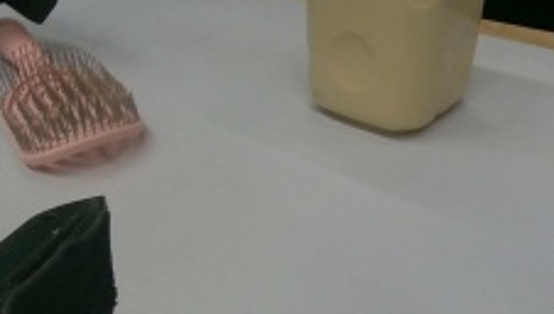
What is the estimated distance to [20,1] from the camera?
1.315 feet

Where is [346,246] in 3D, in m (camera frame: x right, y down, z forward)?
(0.031, 0.040, 0.232)

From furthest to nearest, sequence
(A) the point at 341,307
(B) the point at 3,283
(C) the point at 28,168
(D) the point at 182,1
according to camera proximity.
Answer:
(D) the point at 182,1 > (C) the point at 28,168 > (A) the point at 341,307 > (B) the point at 3,283

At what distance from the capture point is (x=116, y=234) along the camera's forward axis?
0.248 metres

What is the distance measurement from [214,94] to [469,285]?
22.3 cm

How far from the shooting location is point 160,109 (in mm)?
356

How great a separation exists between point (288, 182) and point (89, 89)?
0.445 ft

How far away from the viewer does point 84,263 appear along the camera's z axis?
0.257 ft

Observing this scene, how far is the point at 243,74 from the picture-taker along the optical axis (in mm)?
396

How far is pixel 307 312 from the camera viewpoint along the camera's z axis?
20.2cm

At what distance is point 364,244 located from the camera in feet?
0.763

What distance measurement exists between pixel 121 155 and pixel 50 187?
0.141 ft

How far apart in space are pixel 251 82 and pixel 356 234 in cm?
17.8

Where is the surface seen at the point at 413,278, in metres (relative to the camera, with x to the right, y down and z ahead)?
(0.056, 0.050, 0.214)

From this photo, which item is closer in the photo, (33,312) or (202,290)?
(33,312)

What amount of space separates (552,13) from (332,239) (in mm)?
1660

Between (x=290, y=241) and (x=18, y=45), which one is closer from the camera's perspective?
(x=290, y=241)

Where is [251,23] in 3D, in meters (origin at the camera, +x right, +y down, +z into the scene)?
(-0.023, -0.121, 0.495)

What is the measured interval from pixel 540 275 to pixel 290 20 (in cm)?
34.4

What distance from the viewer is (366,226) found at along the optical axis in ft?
0.799

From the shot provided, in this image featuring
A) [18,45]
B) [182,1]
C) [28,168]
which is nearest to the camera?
[28,168]

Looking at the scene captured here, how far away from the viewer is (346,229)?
0.794 ft

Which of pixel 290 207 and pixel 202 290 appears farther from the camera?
pixel 290 207
